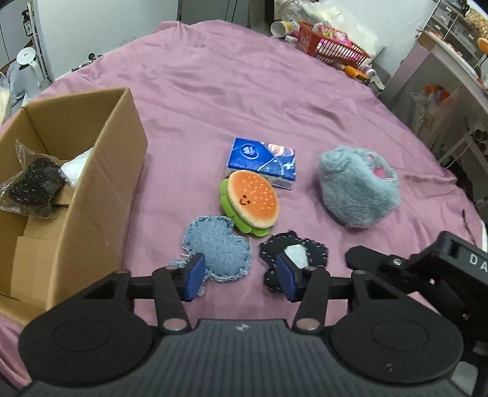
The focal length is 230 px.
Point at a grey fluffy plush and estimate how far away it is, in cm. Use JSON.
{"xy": [358, 186], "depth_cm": 19.8}
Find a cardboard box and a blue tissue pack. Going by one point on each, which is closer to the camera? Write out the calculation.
Cardboard box: at (101, 183), depth ≈ 13.4 cm
Blue tissue pack: at (262, 162), depth ≈ 23.0 cm
Depths: 13.4 < 23.0
Closer: cardboard box
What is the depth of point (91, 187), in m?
0.12
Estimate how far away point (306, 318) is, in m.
0.06
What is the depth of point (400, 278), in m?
0.10
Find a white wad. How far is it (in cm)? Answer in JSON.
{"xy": [76, 168], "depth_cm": 18.0}
